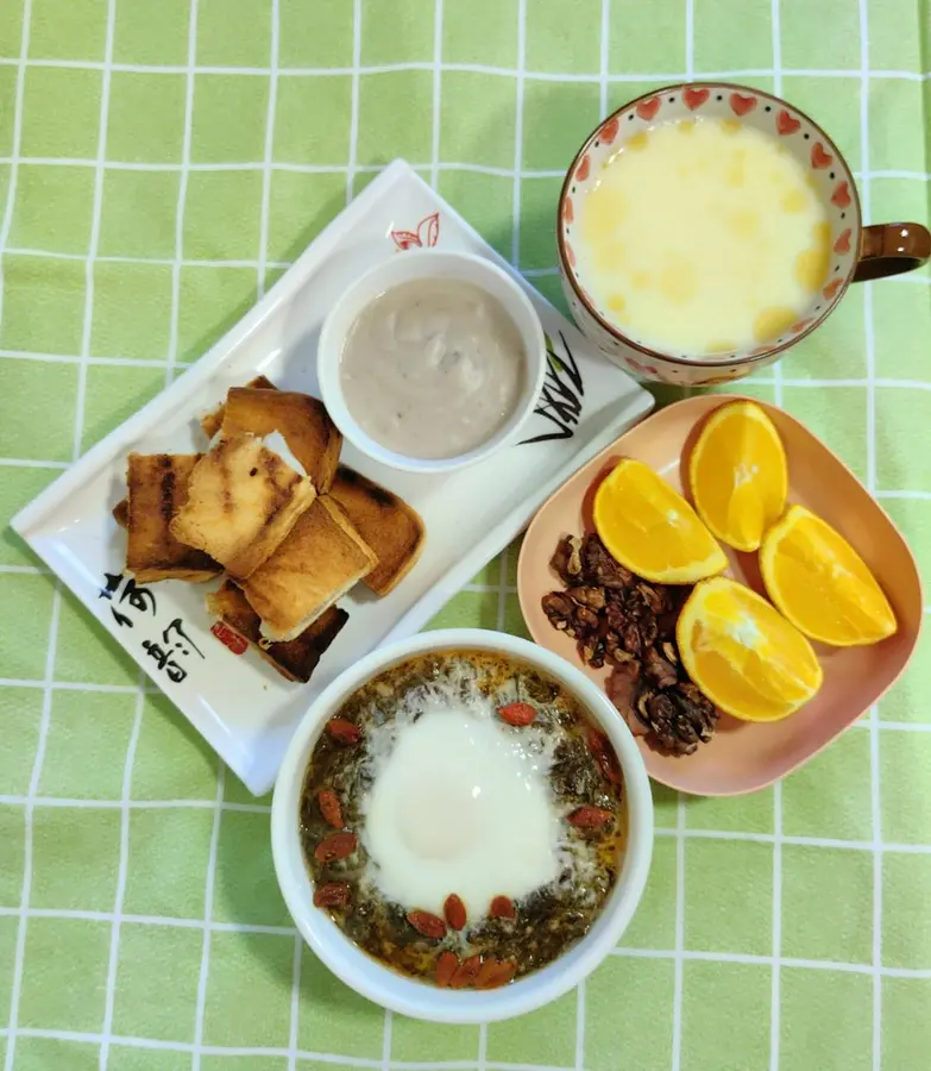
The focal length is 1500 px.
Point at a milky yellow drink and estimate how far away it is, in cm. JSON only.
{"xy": [703, 238], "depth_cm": 56.9}
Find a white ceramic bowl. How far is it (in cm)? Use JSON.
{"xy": [396, 982], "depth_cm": 56.2}
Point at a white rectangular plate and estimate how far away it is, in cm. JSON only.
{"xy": [441, 503], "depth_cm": 62.0}
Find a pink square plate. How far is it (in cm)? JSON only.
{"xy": [842, 666], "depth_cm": 61.4}
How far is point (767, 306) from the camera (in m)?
0.57
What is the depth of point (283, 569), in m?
0.59
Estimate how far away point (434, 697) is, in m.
0.57
